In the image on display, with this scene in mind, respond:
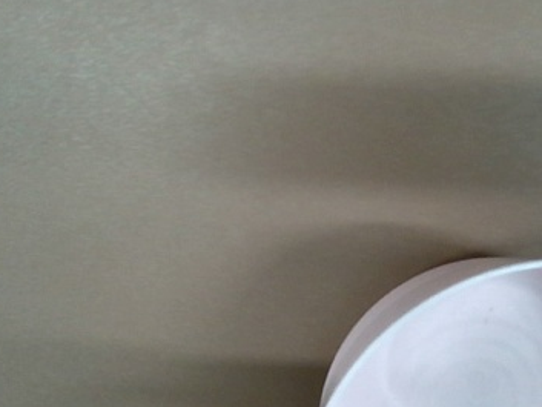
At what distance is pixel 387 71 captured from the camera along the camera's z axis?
0.17 metres

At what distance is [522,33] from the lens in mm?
167

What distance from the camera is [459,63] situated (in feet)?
0.56

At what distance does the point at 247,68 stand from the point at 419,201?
63mm

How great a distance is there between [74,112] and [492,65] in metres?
0.12

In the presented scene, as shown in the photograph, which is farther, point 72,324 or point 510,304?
point 72,324

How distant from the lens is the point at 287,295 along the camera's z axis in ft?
0.61

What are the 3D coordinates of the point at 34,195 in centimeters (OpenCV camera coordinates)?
(-6.9, -0.2, 18.7)

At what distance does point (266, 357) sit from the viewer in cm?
18.9

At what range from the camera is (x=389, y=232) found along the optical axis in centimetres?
17.9

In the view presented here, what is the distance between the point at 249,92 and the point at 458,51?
61mm

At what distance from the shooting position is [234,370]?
0.19m

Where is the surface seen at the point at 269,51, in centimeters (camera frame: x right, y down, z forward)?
(0.0, -4.2, 17.4)

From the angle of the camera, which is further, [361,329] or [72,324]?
[72,324]

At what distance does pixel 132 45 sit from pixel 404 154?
0.271ft

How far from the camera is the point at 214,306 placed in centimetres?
18.7

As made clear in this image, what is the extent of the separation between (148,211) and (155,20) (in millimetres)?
54

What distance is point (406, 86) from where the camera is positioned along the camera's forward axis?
0.17 metres

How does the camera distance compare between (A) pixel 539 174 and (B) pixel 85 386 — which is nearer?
(A) pixel 539 174

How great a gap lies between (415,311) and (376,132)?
0.06 m

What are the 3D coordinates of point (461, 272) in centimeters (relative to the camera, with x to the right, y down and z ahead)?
(5.2, 1.9, 15.8)
